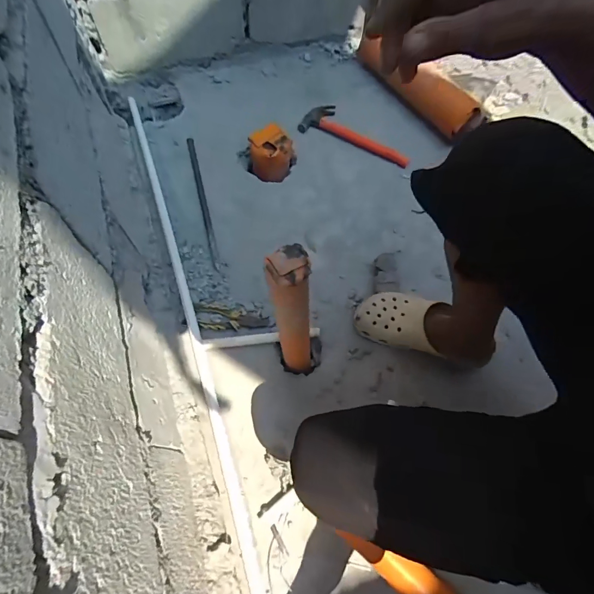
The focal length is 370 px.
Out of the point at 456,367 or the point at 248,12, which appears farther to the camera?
the point at 248,12

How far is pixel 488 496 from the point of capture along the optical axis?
0.39 meters

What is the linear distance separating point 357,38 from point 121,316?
111.6 centimetres

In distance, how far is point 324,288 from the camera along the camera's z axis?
857mm

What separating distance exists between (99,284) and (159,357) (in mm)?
235

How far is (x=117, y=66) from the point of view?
3.377ft

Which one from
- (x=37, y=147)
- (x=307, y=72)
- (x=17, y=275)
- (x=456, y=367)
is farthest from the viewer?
(x=307, y=72)

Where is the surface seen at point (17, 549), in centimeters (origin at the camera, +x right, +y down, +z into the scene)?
(-16.0, 14.4, 20.9)

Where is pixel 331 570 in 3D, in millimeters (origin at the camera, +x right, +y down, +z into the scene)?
(60, 471, 635)

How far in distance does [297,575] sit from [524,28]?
2.528 ft

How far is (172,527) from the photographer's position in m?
0.48

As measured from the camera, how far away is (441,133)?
1013 millimetres

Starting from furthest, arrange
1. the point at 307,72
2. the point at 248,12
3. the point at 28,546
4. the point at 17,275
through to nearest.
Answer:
the point at 307,72
the point at 248,12
the point at 17,275
the point at 28,546

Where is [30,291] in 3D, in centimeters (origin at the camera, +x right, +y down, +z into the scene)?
(-22.1, -0.4, 30.7)

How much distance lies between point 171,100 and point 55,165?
806mm

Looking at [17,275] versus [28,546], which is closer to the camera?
[28,546]

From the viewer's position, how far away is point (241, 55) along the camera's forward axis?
110.4cm

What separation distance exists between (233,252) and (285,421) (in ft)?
1.33

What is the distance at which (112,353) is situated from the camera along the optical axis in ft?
1.47

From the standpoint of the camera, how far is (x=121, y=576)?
315 millimetres

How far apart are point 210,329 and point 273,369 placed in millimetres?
156

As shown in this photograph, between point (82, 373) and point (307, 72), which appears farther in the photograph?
point (307, 72)

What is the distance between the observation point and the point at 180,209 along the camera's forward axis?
93.9cm
